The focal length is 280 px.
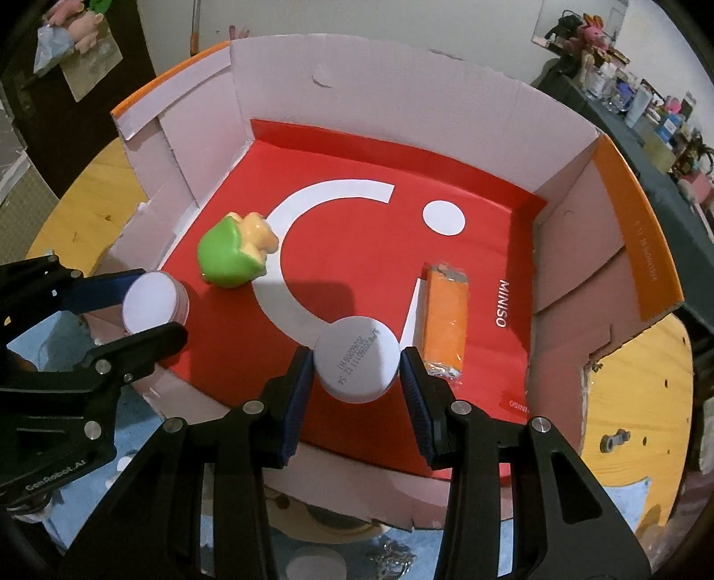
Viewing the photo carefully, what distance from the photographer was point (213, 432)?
0.225 ft

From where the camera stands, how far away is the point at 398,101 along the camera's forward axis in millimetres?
157

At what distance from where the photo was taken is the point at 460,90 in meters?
0.134

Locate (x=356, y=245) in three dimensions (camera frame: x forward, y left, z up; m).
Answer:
(0.177, -0.001, 0.025)

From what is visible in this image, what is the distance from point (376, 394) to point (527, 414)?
0.323 ft

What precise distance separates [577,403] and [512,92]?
7.10 inches

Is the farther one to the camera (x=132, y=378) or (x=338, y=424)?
(x=338, y=424)

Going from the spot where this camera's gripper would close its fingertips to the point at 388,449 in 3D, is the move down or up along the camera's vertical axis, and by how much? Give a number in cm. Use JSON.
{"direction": "down", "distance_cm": 4.6}

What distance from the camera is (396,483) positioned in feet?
0.337

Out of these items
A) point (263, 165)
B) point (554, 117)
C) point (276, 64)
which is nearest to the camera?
point (554, 117)

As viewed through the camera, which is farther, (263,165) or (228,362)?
(263,165)

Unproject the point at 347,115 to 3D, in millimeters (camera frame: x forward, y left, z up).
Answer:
(178, 6, 126)

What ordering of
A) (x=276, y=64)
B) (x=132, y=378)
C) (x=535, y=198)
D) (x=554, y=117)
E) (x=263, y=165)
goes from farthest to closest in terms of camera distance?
(x=263, y=165), (x=535, y=198), (x=276, y=64), (x=554, y=117), (x=132, y=378)

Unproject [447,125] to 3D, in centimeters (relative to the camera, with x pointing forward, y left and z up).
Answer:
(15.9, -6.4, 10.9)

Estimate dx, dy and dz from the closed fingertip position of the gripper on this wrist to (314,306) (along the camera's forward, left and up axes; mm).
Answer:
(27, 24, 24)

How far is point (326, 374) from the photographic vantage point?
0.109 meters

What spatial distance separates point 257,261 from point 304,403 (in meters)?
0.082

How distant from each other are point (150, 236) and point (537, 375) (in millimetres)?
272

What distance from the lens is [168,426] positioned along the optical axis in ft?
0.198

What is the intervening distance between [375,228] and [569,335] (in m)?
0.143

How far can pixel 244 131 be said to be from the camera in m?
0.208

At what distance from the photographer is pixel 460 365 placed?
0.132 meters

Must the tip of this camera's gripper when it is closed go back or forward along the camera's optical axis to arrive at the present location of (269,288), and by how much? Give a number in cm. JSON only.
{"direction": "forward", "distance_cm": 3.0}

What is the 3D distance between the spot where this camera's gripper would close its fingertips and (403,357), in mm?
27

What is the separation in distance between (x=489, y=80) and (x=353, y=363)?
179 millimetres

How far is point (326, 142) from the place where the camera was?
7.95 inches

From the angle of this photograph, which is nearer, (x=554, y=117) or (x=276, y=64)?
(x=554, y=117)
